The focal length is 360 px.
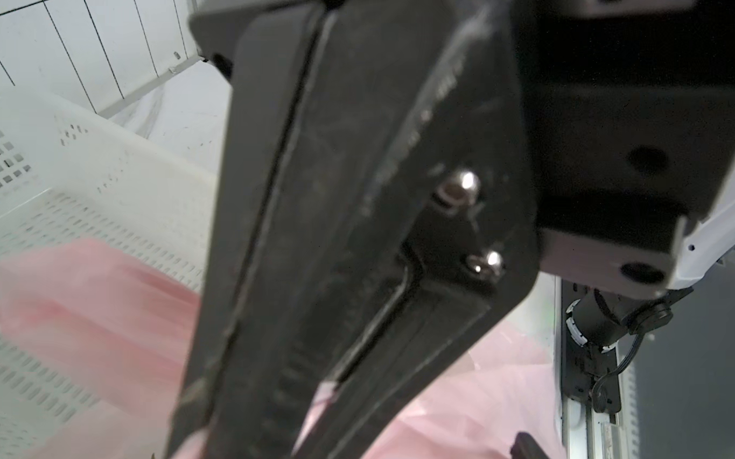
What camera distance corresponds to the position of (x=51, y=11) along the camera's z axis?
49.1 cm

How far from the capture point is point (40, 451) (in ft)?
1.015

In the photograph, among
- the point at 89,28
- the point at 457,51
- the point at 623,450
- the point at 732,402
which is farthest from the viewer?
the point at 89,28

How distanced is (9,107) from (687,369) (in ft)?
2.771

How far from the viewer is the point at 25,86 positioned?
42.2 centimetres

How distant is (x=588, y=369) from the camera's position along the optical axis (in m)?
0.403

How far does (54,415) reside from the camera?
1.057 feet

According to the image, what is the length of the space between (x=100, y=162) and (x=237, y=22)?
1.486 feet

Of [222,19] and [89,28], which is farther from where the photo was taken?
[89,28]

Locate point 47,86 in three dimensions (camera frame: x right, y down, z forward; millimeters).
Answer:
(-409, -171, 514)

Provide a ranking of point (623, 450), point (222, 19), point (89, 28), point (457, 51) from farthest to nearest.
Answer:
point (89, 28), point (623, 450), point (222, 19), point (457, 51)

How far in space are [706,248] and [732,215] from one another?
0.034 meters

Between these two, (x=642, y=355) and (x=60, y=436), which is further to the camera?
(x=642, y=355)

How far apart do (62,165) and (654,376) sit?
0.762m

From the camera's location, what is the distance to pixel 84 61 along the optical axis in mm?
547

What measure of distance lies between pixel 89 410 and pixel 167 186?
0.205 m

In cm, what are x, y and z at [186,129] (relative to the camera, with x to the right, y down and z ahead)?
(-26.8, -13.9, 57.7)

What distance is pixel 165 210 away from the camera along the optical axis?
429 mm

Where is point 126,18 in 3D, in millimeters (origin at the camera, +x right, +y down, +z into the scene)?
(-351, -291, 581)

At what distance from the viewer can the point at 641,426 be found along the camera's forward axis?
0.384 m

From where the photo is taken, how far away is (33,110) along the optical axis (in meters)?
0.429

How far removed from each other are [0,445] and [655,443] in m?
0.625
